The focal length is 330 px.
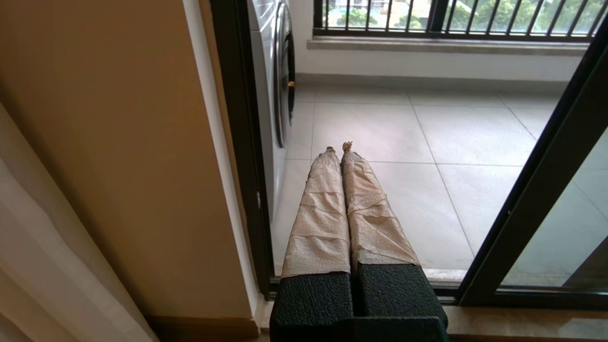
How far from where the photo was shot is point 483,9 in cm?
190.5

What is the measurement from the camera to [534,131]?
67.81 inches

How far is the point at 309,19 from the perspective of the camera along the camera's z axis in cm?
194.1

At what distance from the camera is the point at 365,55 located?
6.627 feet

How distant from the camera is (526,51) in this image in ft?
6.281

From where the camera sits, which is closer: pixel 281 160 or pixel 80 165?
pixel 80 165

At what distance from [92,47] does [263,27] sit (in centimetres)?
49.8

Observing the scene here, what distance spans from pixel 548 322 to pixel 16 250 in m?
1.266

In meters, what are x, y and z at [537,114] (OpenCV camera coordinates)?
(1.353, -0.326, 1.837)

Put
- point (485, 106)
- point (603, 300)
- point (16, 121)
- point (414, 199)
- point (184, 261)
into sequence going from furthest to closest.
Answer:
point (485, 106)
point (414, 199)
point (603, 300)
point (184, 261)
point (16, 121)

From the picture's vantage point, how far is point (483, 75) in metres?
2.036

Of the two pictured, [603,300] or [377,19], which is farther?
[377,19]

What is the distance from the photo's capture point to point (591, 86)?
0.531 meters

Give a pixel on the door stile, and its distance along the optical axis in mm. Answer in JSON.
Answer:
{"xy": [550, 168], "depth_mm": 637}

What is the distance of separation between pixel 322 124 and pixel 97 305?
138.7 cm

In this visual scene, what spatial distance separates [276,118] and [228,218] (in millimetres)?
487

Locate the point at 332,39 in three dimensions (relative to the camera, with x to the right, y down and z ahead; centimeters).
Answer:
(17.6, -81.5, 202.3)

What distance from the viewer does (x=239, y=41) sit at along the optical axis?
512 mm
